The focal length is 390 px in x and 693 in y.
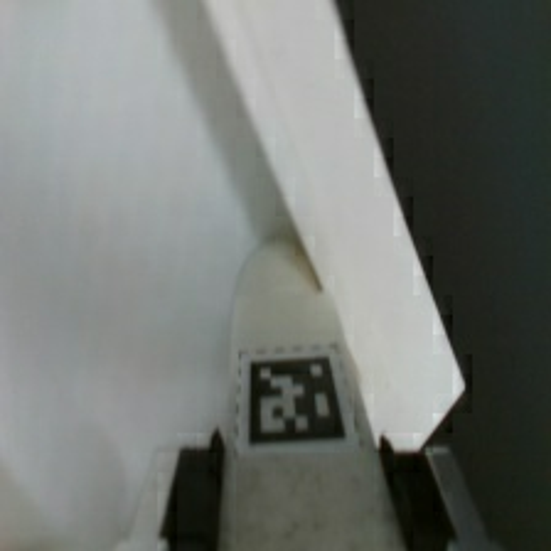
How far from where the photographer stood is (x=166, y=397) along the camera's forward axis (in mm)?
154

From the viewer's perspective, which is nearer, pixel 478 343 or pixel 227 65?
pixel 227 65

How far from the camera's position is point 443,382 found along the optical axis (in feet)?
0.444

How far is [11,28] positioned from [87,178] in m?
0.033

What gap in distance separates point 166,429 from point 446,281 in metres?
0.118

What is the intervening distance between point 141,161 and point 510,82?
13.4cm

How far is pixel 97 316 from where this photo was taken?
0.143m

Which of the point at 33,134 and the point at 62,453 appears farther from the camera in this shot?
the point at 62,453

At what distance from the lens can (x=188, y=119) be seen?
133 millimetres

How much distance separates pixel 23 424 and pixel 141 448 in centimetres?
4.4

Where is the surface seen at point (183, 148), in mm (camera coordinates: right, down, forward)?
(-33, -24, 134)

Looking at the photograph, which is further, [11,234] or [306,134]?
[11,234]

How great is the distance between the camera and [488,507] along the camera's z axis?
0.186 m

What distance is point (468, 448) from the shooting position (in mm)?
177

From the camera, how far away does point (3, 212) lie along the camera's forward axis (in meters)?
0.131

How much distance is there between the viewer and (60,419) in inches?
5.92

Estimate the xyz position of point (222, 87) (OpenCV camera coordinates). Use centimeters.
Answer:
(-1.9, -3.5, 13.2)
